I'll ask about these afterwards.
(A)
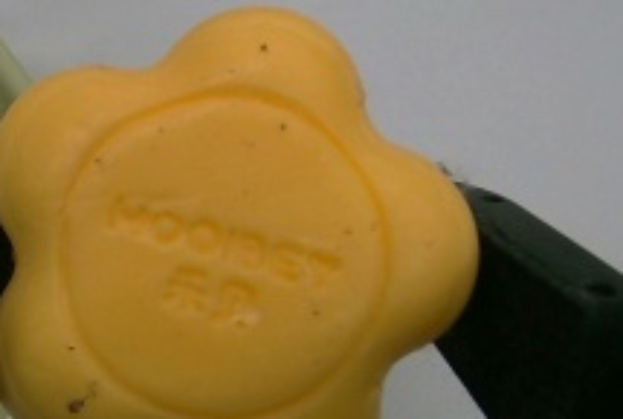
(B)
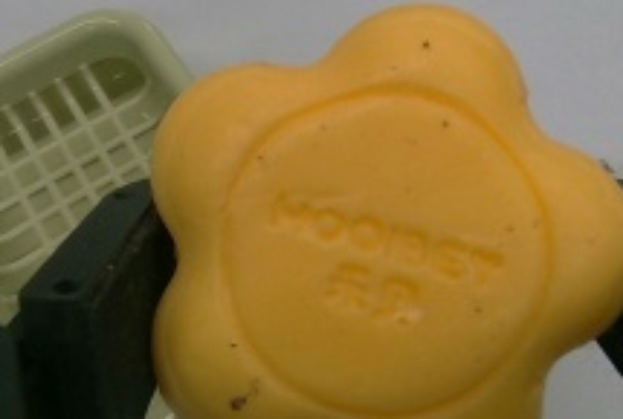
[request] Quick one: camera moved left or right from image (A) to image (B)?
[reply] left
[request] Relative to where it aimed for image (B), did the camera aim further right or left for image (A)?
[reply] right
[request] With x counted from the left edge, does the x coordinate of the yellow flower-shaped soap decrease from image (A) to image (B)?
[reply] no
